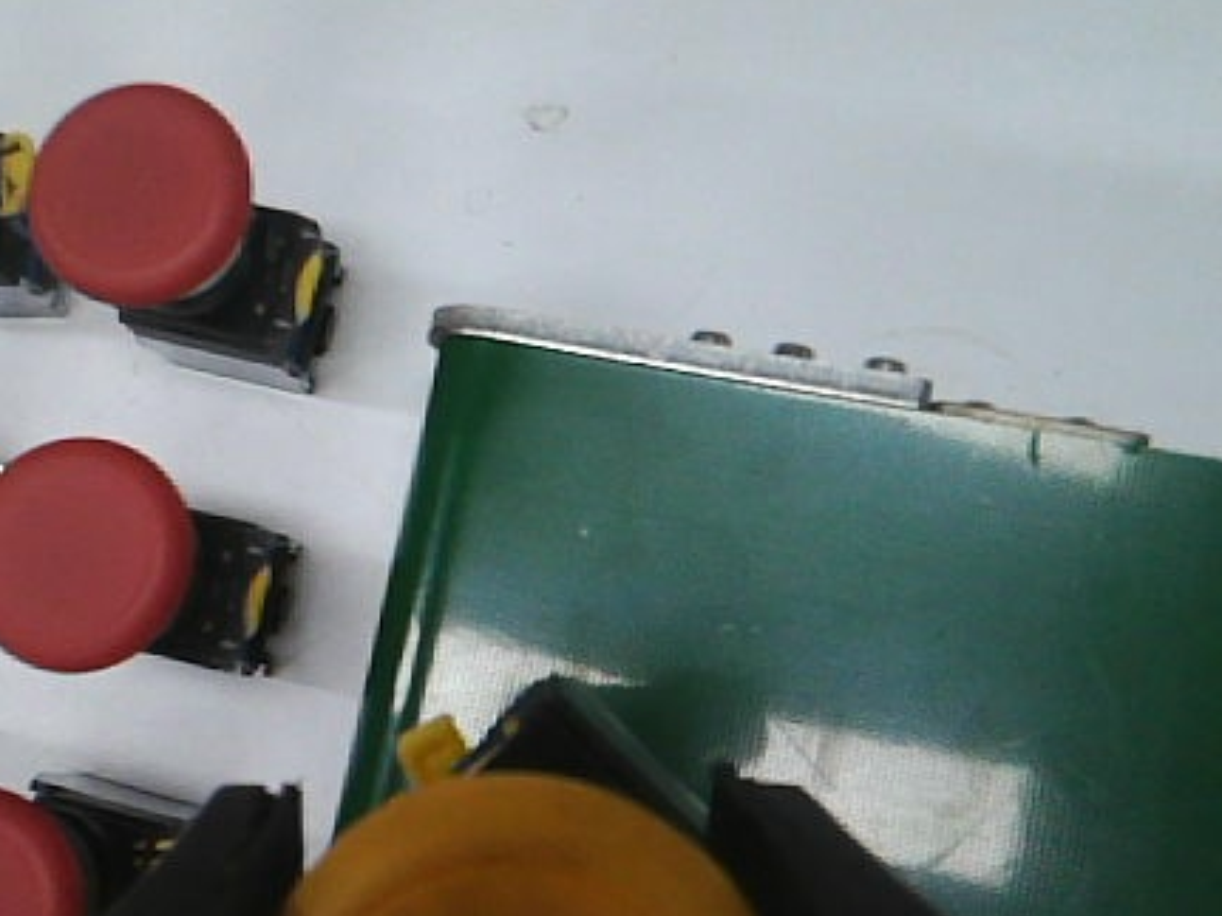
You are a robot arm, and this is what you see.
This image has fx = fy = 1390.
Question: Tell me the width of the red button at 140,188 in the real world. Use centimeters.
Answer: 3.6 centimeters.

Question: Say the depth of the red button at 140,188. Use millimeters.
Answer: 229 millimeters.

